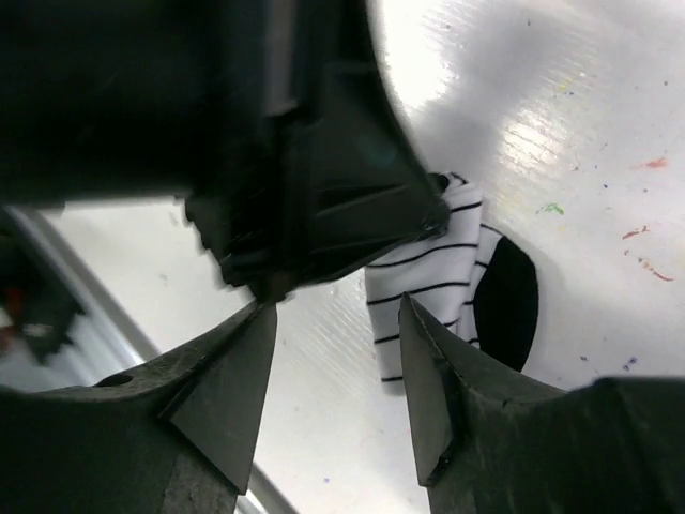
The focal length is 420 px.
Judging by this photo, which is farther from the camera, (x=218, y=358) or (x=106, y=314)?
(x=106, y=314)

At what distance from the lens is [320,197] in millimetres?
121

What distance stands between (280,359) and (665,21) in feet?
0.768

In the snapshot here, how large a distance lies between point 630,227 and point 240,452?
0.162 meters

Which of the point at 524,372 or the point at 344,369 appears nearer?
the point at 524,372

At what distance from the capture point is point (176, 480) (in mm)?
70

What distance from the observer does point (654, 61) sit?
0.522 ft

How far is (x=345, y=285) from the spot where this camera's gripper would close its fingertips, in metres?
0.073

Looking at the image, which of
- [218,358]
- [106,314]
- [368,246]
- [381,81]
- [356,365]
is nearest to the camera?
[218,358]

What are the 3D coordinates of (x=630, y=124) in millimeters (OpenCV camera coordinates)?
(110, -51, 163)

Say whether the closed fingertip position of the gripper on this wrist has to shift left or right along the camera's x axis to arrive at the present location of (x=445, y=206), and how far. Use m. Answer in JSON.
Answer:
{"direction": "right", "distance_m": 0.043}

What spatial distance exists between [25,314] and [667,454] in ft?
1.418

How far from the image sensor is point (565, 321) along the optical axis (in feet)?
0.576

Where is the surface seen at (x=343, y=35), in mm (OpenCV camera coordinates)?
(-2, -53, 101)

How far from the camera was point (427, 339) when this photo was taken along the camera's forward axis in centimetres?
10.1

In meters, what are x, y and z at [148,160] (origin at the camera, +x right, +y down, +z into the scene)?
(-0.044, -0.021, 0.091)

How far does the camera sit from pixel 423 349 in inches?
3.95

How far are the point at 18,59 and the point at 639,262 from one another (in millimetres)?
197

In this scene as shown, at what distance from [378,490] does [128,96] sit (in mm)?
213

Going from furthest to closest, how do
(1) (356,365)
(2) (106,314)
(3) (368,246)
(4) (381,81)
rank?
(2) (106,314), (1) (356,365), (3) (368,246), (4) (381,81)

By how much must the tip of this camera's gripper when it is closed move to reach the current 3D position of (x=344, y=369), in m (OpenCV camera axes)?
(0.002, 0.043, 0.075)

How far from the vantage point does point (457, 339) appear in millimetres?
102

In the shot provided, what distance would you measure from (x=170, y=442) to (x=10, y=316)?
0.393 m

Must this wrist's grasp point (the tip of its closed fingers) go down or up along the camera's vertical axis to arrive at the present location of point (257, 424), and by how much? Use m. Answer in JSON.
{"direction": "down", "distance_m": 0.031}

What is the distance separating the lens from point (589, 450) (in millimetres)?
36

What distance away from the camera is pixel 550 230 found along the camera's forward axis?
0.581 feet

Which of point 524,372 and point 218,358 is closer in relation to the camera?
point 218,358
